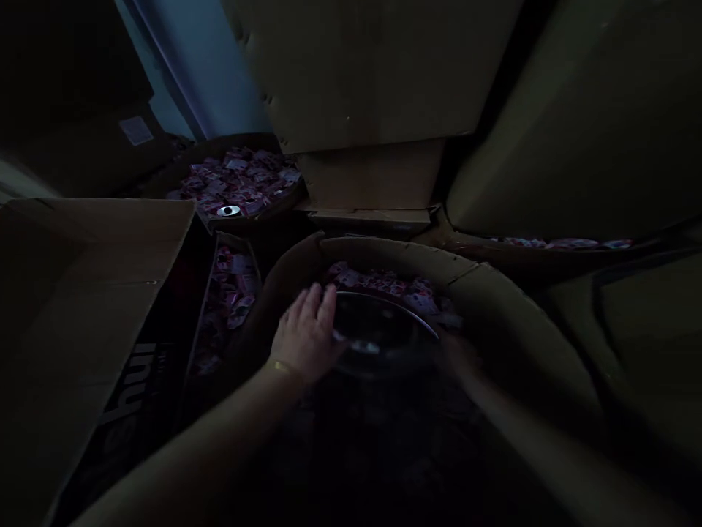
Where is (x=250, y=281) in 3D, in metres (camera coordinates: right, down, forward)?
(-0.221, 0.052, 0.480)

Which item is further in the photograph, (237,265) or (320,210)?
(320,210)

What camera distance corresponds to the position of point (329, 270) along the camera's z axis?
66.1 cm

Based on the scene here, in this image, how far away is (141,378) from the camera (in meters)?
0.217

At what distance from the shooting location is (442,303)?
680 mm

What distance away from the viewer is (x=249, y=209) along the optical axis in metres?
0.576

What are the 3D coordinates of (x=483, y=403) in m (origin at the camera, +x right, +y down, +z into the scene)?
(0.164, 0.233, 0.316)

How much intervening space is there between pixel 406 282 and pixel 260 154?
87.4cm

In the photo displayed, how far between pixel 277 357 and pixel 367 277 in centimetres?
49.6

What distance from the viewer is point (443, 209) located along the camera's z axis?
614 mm

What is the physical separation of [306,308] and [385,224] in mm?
419

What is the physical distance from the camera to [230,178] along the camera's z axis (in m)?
0.788

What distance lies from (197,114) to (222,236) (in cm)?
98.3

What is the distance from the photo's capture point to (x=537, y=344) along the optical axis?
44.9 centimetres

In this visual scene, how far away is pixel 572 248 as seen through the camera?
1.809 feet

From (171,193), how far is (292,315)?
2.576 ft

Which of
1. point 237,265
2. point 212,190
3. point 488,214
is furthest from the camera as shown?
point 212,190

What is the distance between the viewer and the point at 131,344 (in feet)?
0.682

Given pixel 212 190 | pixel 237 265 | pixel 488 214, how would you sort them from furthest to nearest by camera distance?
pixel 212 190
pixel 488 214
pixel 237 265

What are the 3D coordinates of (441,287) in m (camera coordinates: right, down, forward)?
(0.246, 0.090, 0.687)

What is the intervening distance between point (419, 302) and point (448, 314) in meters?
0.099

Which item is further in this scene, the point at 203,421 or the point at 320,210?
the point at 320,210

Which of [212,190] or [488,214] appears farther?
[212,190]
